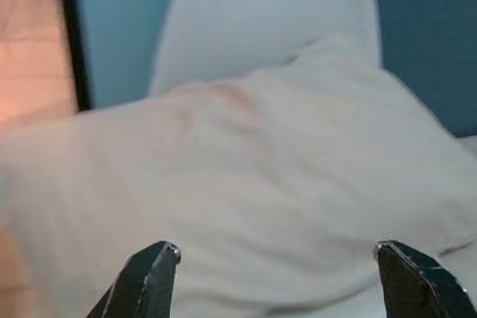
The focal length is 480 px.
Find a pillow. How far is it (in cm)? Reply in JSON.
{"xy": [276, 172], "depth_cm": 53.5}
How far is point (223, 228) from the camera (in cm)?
50.4
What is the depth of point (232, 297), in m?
0.490
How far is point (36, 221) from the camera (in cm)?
50.5
